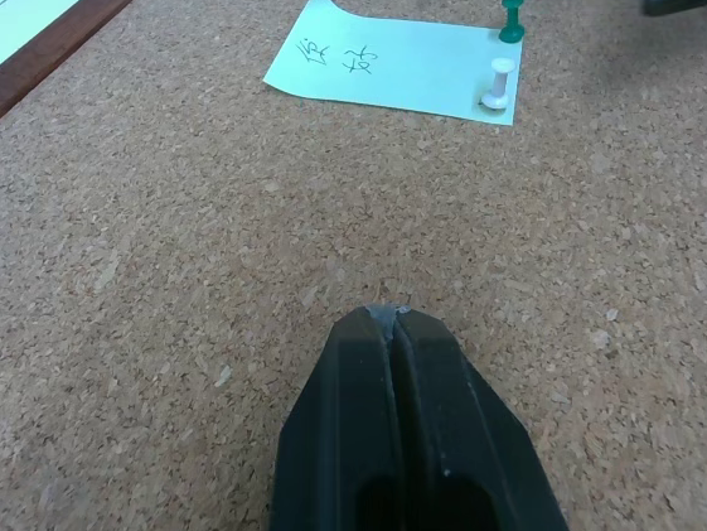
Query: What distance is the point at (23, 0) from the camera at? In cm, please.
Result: 22.1 cm
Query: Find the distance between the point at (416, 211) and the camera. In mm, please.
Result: 126 mm
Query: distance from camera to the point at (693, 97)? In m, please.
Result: 0.148 m
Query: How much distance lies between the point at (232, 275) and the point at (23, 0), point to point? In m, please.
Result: 0.203 m
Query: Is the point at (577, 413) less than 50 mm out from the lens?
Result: No
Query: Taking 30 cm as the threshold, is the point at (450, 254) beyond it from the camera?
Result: No
